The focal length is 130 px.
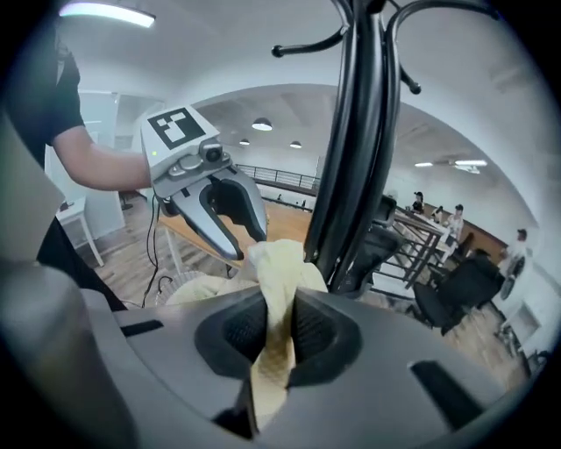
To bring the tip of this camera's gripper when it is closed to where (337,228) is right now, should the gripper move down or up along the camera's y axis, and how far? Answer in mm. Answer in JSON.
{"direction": "up", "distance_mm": 47}

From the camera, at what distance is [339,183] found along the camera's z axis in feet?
0.353

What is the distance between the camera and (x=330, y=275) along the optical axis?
13.7 centimetres

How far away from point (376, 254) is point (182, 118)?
3.024 feet

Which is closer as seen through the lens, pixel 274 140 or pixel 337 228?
pixel 337 228

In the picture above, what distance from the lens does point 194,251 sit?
61.11 inches

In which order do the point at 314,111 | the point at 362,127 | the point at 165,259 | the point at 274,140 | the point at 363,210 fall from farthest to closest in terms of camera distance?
the point at 274,140 → the point at 314,111 → the point at 165,259 → the point at 363,210 → the point at 362,127

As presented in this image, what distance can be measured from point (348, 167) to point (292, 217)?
107.5 centimetres

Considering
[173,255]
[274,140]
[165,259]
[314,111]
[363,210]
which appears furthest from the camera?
[274,140]

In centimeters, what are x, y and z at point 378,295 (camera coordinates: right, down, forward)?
(123.3, 93.6, 135.2)

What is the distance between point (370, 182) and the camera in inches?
3.90

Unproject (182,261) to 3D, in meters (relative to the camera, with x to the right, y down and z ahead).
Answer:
(-1.200, 0.477, 1.343)

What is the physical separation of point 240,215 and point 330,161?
0.128 meters

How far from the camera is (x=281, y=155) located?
6.128m

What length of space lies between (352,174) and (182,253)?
6.481 ft

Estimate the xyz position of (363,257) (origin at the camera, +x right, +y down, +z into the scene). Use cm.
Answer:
(50.1, 21.7, 72.9)

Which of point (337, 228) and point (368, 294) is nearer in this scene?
point (337, 228)

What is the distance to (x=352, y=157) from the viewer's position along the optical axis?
9.6cm

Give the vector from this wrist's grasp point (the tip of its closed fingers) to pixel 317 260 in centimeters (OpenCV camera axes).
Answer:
(4.5, -1.1, 3.0)

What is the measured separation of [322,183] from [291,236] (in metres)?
0.767

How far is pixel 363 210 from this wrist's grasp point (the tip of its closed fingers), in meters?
0.102

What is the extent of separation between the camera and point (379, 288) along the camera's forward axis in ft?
4.550

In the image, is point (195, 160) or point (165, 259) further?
point (165, 259)

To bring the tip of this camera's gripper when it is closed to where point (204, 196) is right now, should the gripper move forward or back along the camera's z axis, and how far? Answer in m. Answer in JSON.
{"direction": "forward", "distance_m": 0.027}

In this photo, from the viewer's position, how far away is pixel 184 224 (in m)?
0.754

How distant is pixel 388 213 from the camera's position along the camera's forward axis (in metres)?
0.622
